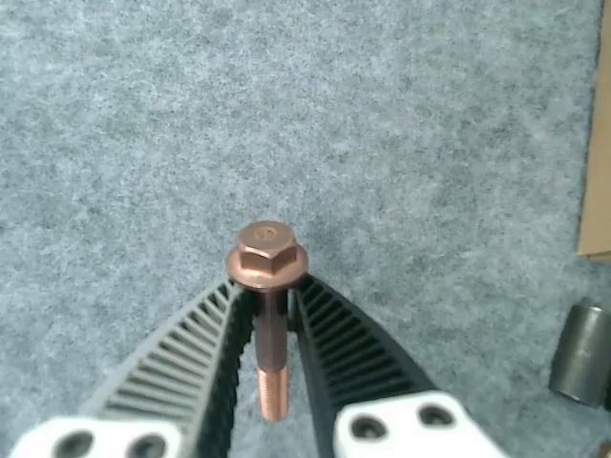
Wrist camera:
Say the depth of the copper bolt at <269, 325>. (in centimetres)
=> 12.2 centimetres.
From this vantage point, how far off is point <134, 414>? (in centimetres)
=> 8.0 centimetres.
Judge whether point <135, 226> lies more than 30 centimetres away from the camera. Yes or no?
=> No.
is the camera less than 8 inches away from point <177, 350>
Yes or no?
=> Yes.
